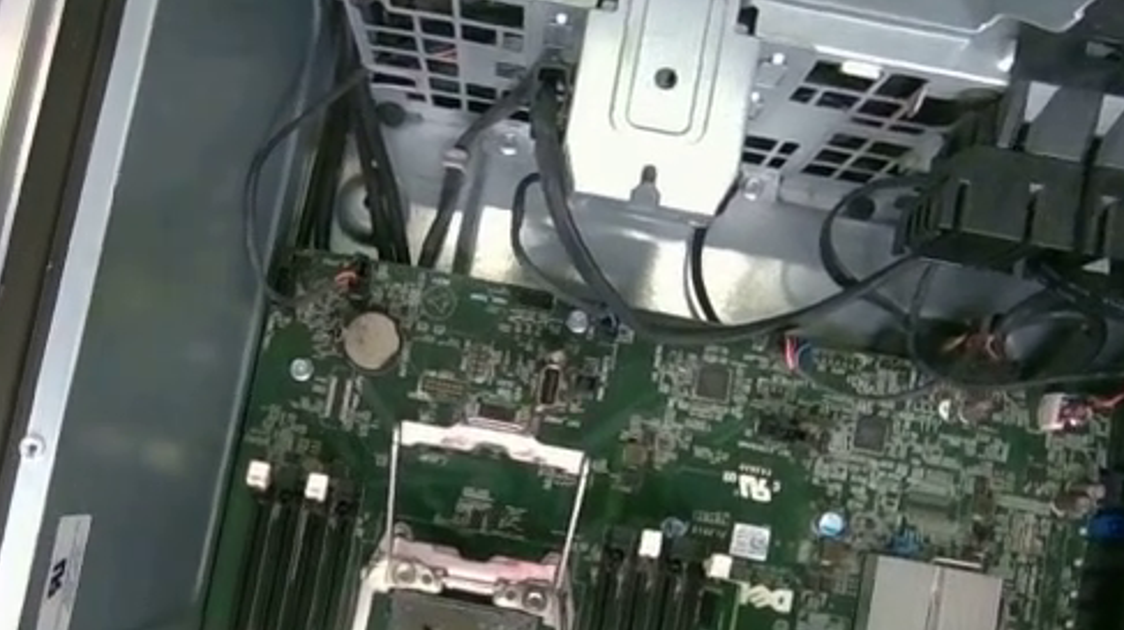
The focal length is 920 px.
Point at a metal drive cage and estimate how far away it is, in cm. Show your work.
Pixel: (721, 17)
Opposite edges: (358, 47), (1014, 47)
Size in pixels = 1014 − 358 = 656 px
Physical size ≈ 19.8 cm
Distance from the camera = focal length × physical size / size in pixels = 920 × 19.8 / 656 = 27.8 cm
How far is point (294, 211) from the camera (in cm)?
34.9
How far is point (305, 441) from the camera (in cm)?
32.9
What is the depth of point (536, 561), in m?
0.322
